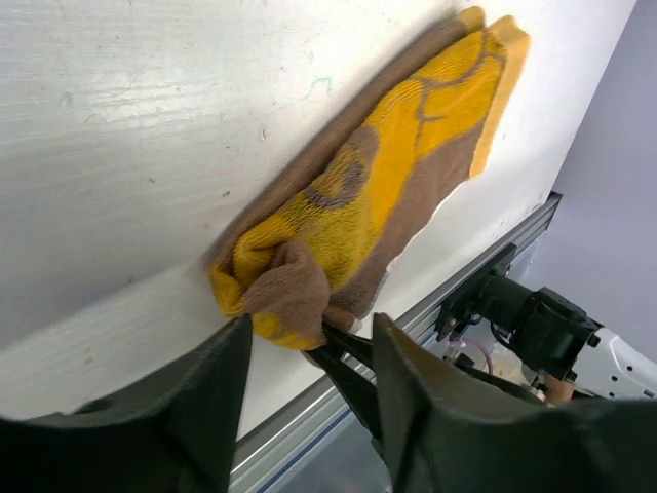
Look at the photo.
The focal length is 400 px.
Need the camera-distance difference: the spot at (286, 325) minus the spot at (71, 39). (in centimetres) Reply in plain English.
Close to 9.5 cm.
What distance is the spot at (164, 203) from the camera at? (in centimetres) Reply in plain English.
Around 14.7 cm.
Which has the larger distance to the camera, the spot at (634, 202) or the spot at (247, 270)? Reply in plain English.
The spot at (634, 202) sits farther back.
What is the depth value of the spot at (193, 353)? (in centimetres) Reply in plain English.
10.2 cm, roughly.
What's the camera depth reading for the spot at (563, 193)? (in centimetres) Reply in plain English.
Maybe 70.0 cm.
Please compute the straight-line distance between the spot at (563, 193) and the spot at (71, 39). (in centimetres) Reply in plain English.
76.1 cm
